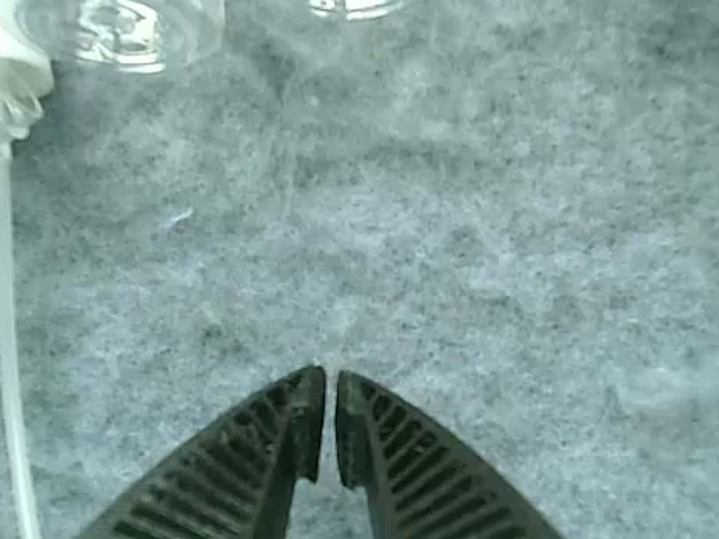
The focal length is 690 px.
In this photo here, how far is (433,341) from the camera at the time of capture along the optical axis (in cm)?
13.7

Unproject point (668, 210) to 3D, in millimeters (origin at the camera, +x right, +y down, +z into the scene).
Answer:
(61, -12, 136)

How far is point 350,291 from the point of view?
14.0 centimetres

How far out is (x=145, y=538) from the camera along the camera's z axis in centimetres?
8.8

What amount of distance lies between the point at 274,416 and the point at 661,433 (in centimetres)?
7.3

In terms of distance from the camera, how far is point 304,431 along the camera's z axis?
11.4 cm

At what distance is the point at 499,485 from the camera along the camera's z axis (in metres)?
0.098

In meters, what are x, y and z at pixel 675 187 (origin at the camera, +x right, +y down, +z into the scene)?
(0.063, -0.016, 0.136)

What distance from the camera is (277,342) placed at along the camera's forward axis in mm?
140

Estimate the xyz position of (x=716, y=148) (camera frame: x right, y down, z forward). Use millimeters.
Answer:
(71, -24, 136)

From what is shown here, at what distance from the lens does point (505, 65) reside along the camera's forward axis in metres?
0.143

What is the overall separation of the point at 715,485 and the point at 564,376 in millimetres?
33

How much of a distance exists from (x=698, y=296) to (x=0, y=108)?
0.460 feet

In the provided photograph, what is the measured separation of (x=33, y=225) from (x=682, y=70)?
138 millimetres

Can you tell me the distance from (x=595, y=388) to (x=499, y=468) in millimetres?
24

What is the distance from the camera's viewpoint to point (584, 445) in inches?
5.16

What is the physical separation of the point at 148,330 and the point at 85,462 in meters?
0.029

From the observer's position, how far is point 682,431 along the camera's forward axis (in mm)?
129
